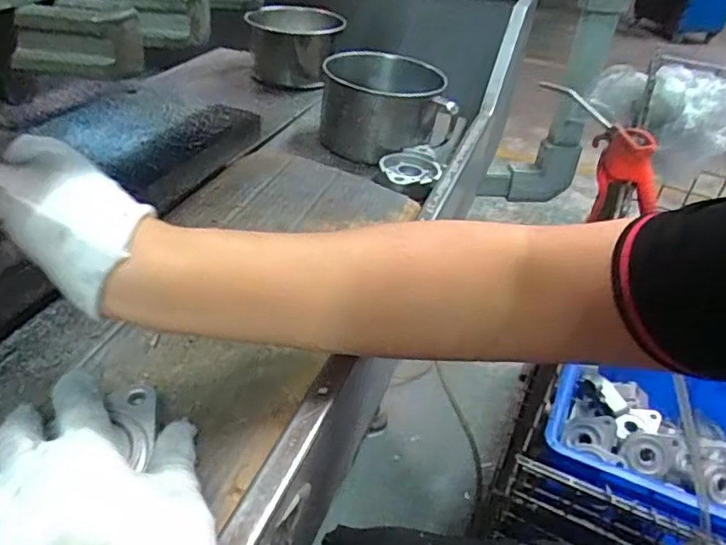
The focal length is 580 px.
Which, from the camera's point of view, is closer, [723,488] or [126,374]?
[126,374]

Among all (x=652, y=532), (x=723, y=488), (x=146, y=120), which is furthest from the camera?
(x=723, y=488)

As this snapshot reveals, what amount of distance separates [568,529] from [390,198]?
0.546m

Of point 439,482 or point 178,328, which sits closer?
point 178,328

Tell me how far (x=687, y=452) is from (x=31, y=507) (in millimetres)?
944

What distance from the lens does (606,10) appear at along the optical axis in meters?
1.081

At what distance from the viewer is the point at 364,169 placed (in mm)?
653

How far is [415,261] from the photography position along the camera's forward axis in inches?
12.66

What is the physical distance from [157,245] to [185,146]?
305 mm

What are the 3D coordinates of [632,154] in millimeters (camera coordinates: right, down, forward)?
(307, -136, 688)

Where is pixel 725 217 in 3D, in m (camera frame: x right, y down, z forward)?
(0.171, -0.026, 0.287)

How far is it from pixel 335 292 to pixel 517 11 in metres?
0.710

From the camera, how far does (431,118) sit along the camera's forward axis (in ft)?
2.154

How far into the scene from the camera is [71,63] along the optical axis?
245 millimetres

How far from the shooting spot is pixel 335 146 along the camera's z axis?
2.128 ft

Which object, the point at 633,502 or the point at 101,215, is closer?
the point at 101,215

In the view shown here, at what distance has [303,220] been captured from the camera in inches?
19.79

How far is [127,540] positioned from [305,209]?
13.64 inches

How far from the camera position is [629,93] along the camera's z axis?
3.615ft

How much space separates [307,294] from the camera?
304 millimetres

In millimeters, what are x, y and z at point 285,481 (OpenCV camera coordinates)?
(-39, 105, 287)

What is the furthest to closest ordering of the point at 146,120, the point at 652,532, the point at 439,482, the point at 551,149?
the point at 439,482
the point at 551,149
the point at 652,532
the point at 146,120

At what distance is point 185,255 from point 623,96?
1055 millimetres
